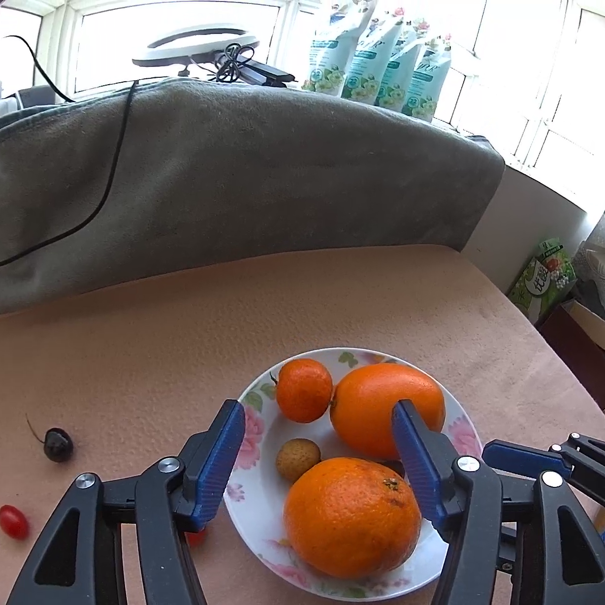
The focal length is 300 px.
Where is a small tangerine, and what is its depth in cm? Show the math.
Location: (304, 390)
Endpoints: (298, 422), (310, 359)
Span in the image = √((310 − 298)² + (422 − 359)²) = 64 px
True span ≈ 4.0 cm
Distance from the camera = focal length × true span / span in the image = 300 × 4.0 / 64 = 18.8 cm
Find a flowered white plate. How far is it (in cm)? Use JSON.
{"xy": [464, 437], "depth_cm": 19.8}
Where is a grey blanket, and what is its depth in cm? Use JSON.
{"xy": [206, 187], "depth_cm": 22.0}
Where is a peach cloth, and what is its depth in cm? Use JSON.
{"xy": [127, 355], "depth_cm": 21.6}
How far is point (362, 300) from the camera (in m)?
0.322
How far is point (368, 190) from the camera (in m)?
0.311
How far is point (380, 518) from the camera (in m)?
0.115
